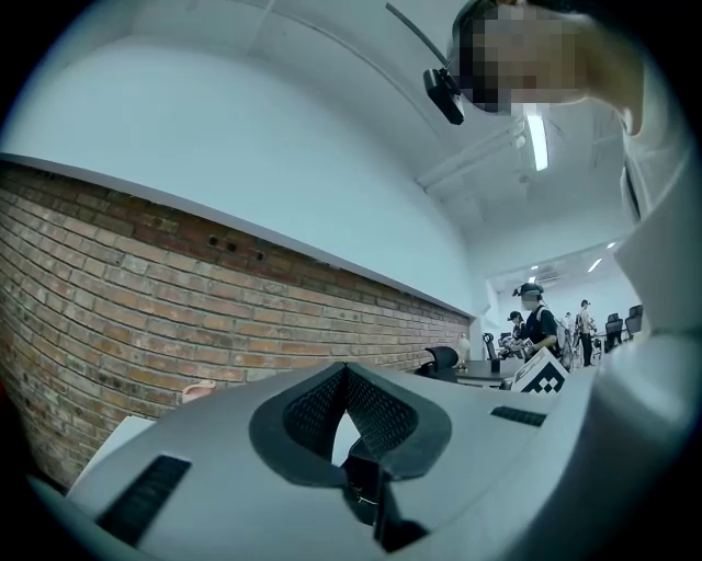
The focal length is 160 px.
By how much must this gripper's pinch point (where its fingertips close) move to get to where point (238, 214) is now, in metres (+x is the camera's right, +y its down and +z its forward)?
(-0.404, -0.287, 0.383)

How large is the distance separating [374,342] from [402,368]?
0.360 meters

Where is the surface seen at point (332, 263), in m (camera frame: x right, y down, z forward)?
(-0.091, -0.084, 0.804)

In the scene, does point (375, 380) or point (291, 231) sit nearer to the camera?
point (375, 380)

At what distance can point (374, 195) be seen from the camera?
1.076m

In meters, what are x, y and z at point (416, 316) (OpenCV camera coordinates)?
(0.547, 0.301, 1.327)

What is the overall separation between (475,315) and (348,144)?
2972 millimetres

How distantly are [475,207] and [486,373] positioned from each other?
8.771 ft

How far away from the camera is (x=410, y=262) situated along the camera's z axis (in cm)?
118.0

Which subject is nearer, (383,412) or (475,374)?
(383,412)

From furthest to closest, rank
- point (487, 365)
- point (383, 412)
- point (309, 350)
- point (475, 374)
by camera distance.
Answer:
point (487, 365) > point (475, 374) > point (309, 350) > point (383, 412)

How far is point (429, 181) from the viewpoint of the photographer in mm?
1786

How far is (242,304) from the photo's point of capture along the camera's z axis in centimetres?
56.8

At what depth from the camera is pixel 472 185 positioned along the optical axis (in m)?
2.063

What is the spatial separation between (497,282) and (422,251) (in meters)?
4.681

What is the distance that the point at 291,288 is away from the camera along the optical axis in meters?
0.709

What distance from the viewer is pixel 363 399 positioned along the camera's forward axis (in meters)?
0.084

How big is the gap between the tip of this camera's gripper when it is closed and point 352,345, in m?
0.800

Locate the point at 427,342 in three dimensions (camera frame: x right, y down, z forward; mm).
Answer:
(688, 563, 1374)

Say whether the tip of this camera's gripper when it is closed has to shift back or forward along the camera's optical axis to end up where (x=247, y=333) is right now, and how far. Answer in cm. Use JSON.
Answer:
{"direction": "forward", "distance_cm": 44.4}

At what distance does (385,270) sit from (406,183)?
3.896 ft

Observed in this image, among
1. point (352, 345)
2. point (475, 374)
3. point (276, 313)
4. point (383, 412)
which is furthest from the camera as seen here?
point (475, 374)

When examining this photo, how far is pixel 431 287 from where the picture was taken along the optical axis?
1332mm

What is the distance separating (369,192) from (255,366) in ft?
3.825

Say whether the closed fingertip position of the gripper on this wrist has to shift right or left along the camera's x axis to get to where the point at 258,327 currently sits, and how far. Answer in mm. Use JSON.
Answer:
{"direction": "left", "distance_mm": 371}

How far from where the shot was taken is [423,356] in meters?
1.299

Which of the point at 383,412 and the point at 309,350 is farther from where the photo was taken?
the point at 309,350
